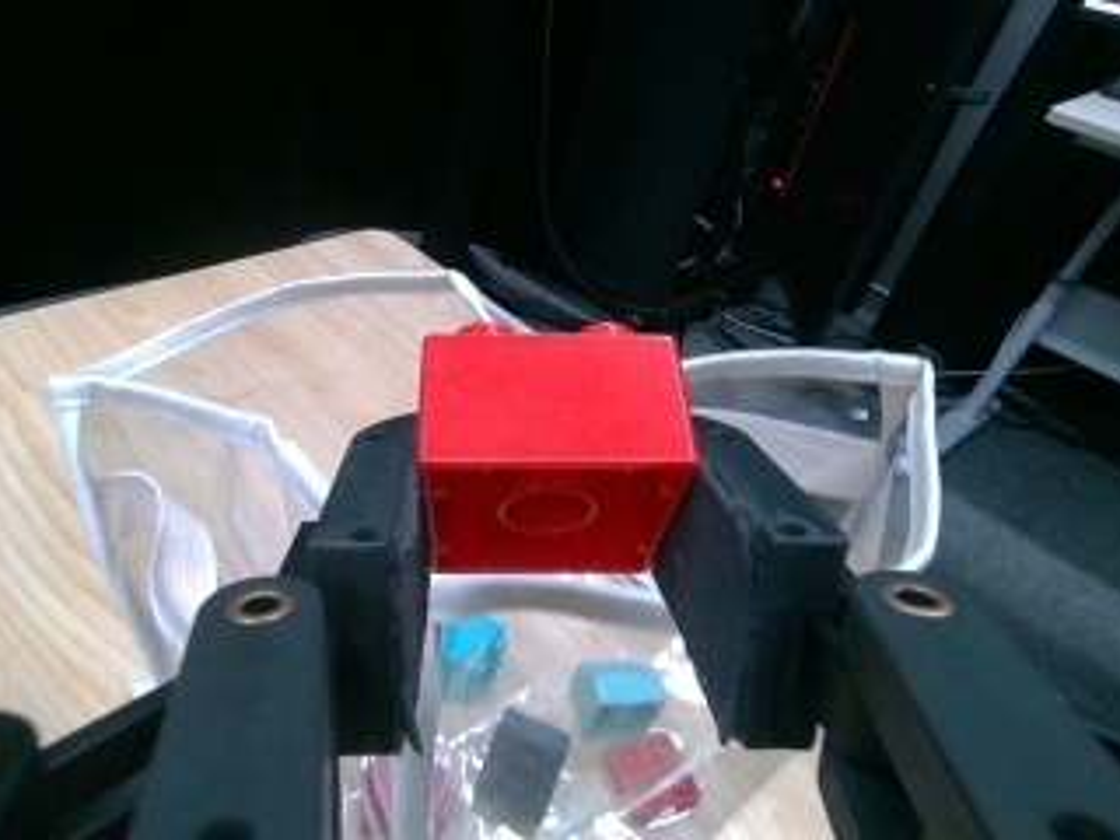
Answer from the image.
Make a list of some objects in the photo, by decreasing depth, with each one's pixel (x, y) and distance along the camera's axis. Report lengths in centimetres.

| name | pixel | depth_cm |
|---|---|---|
| light blue toy block | [474, 649] | 34.3 |
| light blue toy block | [610, 698] | 33.1 |
| clear mesh bag | [855, 432] | 28.2 |
| clear mesh bag | [197, 453] | 24.7 |

